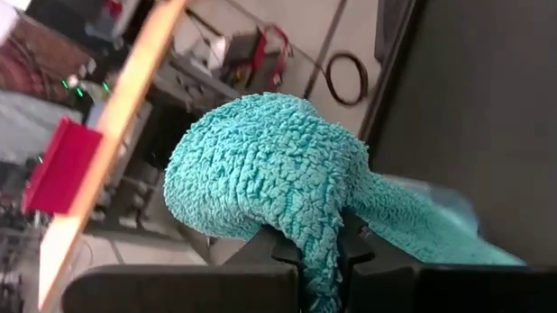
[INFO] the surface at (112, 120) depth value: 1.75 m.
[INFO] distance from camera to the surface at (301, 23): 2.20 m.
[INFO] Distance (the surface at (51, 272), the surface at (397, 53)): 1.78 m.
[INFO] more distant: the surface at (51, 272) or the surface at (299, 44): The surface at (299, 44).
